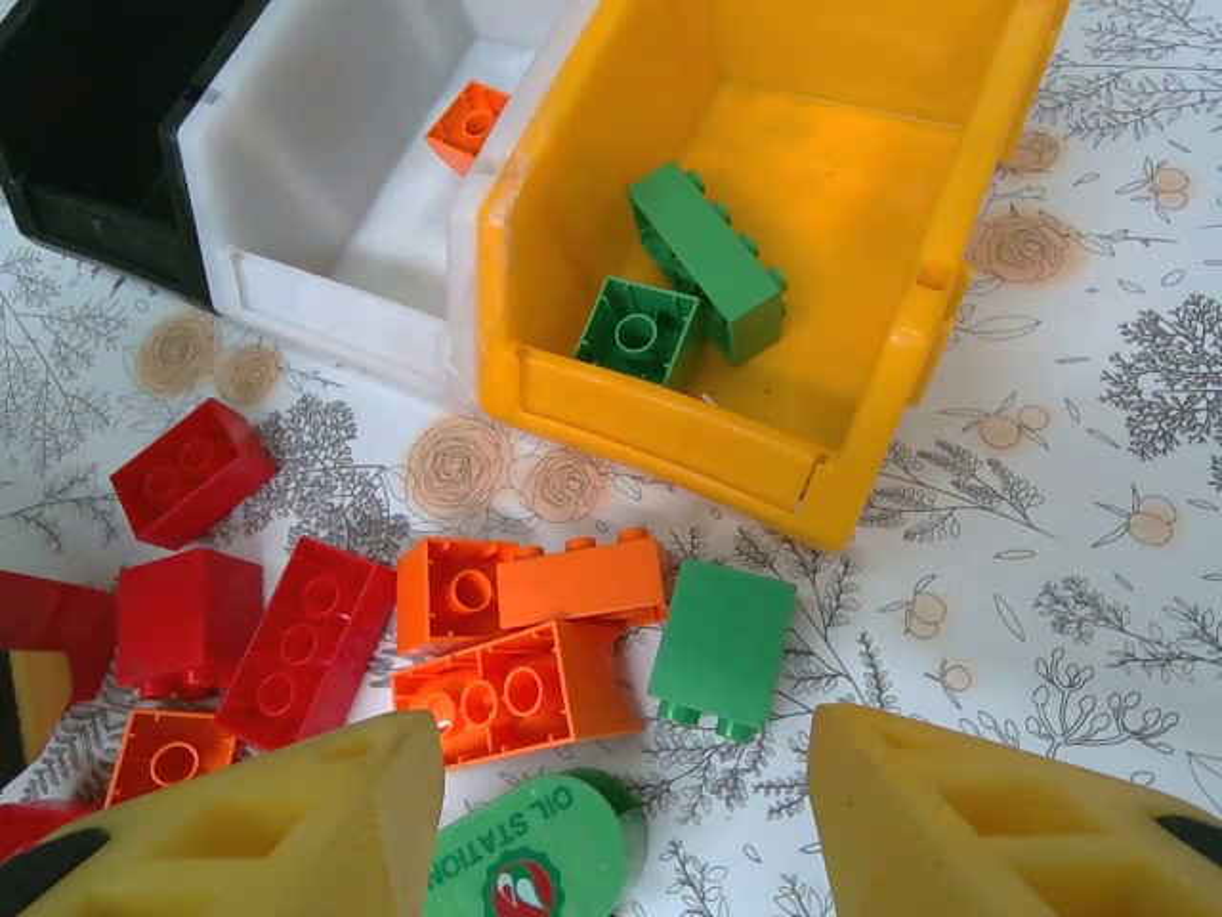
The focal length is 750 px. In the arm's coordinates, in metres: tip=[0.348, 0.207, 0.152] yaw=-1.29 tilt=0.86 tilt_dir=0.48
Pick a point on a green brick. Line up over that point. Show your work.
Green brick: pixel (722, 646)
Spot straight below the gripper: (728, 755)
Gap right in the image ≈ 0.003 m
Gap up in the image ≈ 0.026 m
Image right, in the arm's axes = (cos(yaw), sin(yaw)) = (cos(-1.29), sin(-1.29)) = (0.277, -0.961)
Image up, in the arm's axes = (-sin(yaw), cos(yaw)) = (0.961, 0.277)
Move = gap right * image right + gap up * image up = 0.003 * (0.277, -0.961) + 0.026 * (0.961, 0.277) = (0.026, 0.004) m
Target = tip + move = (0.348, 0.207) + (0.026, 0.004) = (0.374, 0.211) m
Distance to move = sqrt(0.026^2 + 0.004^2) = 0.026 m
Lined up to begin with (within 0.02 m)? 0.026 >= 0.02, so no
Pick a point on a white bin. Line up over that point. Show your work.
White bin: pixel (325, 172)
Spot straight below the gripper: (728, 755)
Gap right in the image ≈ -0.135 m
Gap up in the image ≈ 0.211 m
Image right, in the arm's axes = (cos(yaw), sin(yaw)) = (cos(-1.29), sin(-1.29)) = (0.277, -0.961)
Image up, in the arm's axes = (-sin(yaw), cos(yaw)) = (0.961, 0.277)
Move = gap right * image right + gap up * image up = -0.135 * (0.277, -0.961) + 0.211 * (0.961, 0.277) = (0.165, 0.188) m
Target = tip + move = (0.348, 0.207) + (0.165, 0.188) = (0.513, 0.395) m
Distance to move = sqrt(0.165^2 + 0.188^2) = 0.250 m
Lined up to begin with (within 0.02 m)? 0.250 >= 0.02, so no
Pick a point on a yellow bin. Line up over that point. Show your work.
Yellow bin: pixel (573, 249)
Spot straight below the gripper: (728, 755)
Gap right in the image ≈ -0.032 m
Gap up in the image ≈ 0.147 m
Image right, in the arm's axes = (cos(yaw), sin(yaw)) = (cos(-1.29), sin(-1.29)) = (0.277, -0.961)
Image up, in the arm's axes = (-sin(yaw), cos(yaw)) = (0.961, 0.277)
Move = gap right * image right + gap up * image up = -0.032 * (0.277, -0.961) + 0.147 * (0.961, 0.277) = (0.132, 0.071) m
Target = tip + move = (0.348, 0.207) + (0.132, 0.071) = (0.480, 0.278) m
Distance to move = sqrt(0.132^2 + 0.071^2) = 0.150 m
Lined up to begin with (within 0.02 m)? 0.150 >= 0.02, so no
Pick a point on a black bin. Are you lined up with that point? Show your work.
Black bin: pixel (96, 115)
Spot straight below the gripper: (728, 755)
Gap right in the image ≈ -0.245 m
Gap up in the image ≈ 0.259 m
Image right, in the arm's axes = (cos(yaw), sin(yaw)) = (cos(-1.29), sin(-1.29)) = (0.277, -0.961)
Image up, in the arm's axes = (-sin(yaw), cos(yaw)) = (0.961, 0.277)
Move = gap right * image right + gap up * image up = -0.245 * (0.277, -0.961) + 0.259 * (0.961, 0.277) = (0.181, 0.307) m
Target = tip + move = (0.348, 0.207) + (0.181, 0.307) = (0.529, 0.514) m
Distance to move = sqrt(0.181^2 + 0.307^2) = 0.356 m
Lined up (within 0.02 m)? 0.356 >= 0.02, so no
